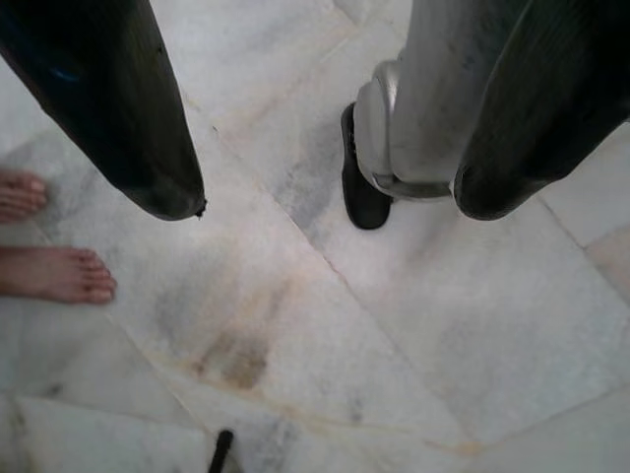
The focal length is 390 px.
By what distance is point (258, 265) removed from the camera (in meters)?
0.606

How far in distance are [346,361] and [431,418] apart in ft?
0.526

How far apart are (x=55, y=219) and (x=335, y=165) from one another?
1.443ft

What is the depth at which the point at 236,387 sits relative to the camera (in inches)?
24.08

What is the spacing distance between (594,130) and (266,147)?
559mm

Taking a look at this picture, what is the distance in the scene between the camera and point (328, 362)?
60.9 centimetres

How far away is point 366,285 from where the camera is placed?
606mm

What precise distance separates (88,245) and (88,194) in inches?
3.11

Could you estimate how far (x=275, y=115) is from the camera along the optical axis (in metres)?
0.592

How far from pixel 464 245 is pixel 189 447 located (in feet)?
1.728

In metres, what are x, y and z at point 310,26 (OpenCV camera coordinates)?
(-0.009, -0.316, 0.582)

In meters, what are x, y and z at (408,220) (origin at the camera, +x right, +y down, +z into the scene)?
(0.139, -0.032, 0.603)

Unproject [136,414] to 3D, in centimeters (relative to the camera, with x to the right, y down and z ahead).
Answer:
(-27.9, 26.9, 61.1)

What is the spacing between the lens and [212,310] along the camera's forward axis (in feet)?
2.002

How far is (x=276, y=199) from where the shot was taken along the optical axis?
0.602m

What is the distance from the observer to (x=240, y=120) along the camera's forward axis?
59.2 centimetres

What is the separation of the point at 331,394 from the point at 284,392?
0.234 ft

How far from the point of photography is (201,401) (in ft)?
2.008
